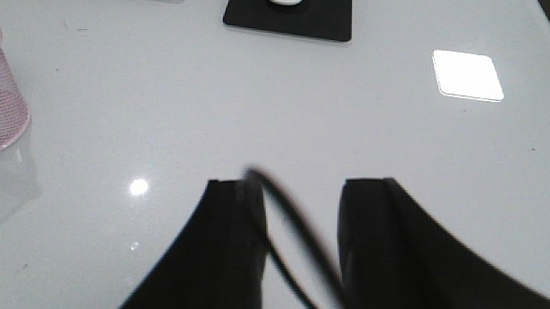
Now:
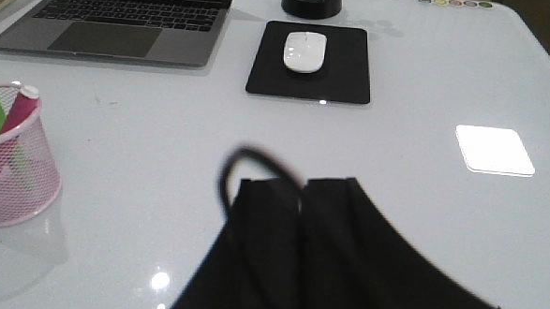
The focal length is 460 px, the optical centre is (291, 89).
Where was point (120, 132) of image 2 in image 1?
[90, 62]
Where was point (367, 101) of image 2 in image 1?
[348, 38]
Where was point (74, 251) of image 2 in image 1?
[46, 185]
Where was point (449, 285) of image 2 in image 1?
on the gripper
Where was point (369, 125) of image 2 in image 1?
[348, 63]
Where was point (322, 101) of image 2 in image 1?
[302, 37]
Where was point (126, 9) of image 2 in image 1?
out of view
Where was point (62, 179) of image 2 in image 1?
[30, 110]
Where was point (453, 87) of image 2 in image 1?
[436, 26]
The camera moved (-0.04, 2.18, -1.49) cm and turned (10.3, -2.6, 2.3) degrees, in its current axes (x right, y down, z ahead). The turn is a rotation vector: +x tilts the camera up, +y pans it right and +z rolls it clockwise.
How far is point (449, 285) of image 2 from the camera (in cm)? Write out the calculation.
In image 1: it moves with the camera, so can't triangulate
Estimated depth ≈ 7.3 cm
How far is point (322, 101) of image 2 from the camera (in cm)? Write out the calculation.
In image 1: (302, 37)
Lens distortion: small
Without the rotation = (302, 37) rotated by (-10.3, 2.6, -2.3) degrees = (322, 119)
Shift in y = 119 - 101 = 18 px
Pixels from centre = 119 - 89 = 30 px
Depth = (focal length × move down - pixels from centre × move ahead) / shift = (460 × 2.18 - 30 × (-1.49)) / 18 = (1002.8 - (-44.7)) / 18 = 1047.5 / 18 = 58.2 cm
